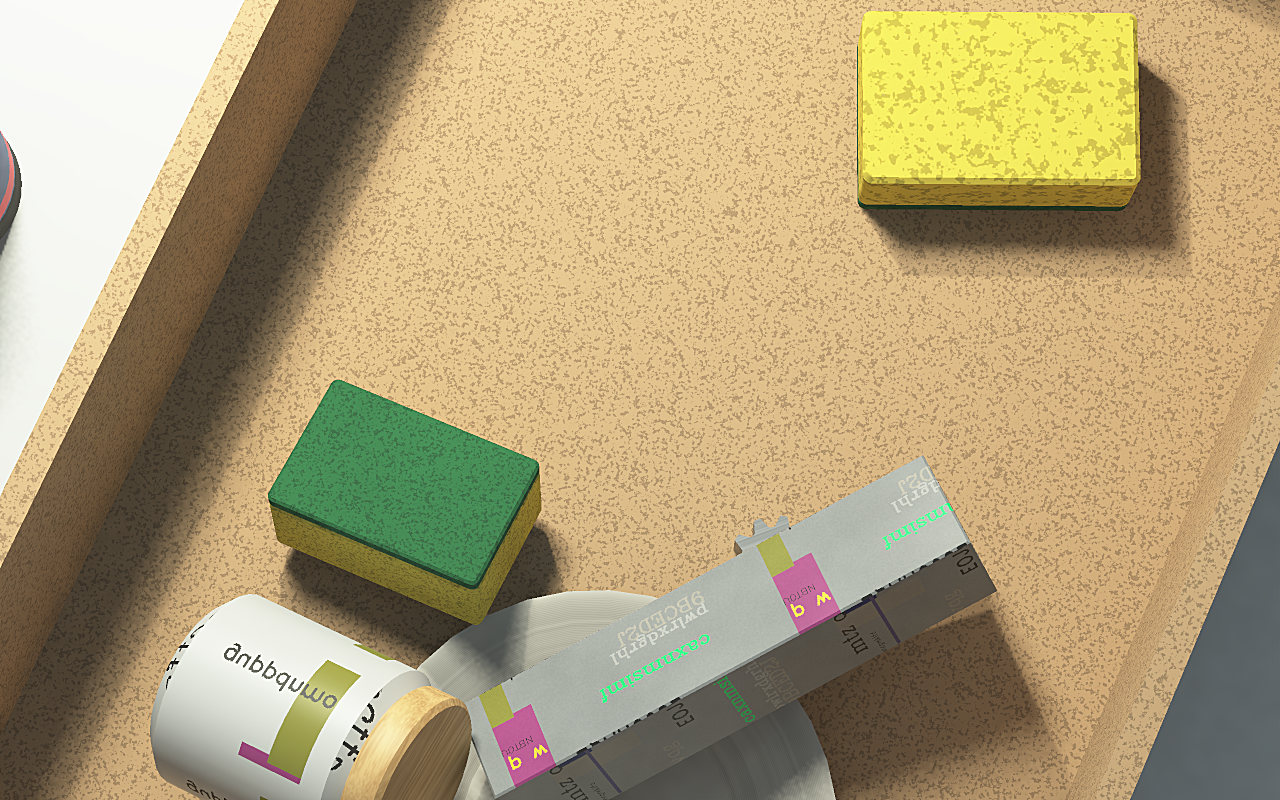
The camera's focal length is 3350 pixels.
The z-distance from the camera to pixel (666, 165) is 1.31 meters.
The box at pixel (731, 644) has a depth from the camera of 1.21 meters.
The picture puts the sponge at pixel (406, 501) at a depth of 1.24 meters.
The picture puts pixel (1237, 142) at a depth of 1.32 meters.
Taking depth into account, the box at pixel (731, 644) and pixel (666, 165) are 0.21 meters apart.
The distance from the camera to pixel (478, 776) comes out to 1.26 meters.
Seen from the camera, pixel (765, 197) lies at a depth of 1.31 meters.
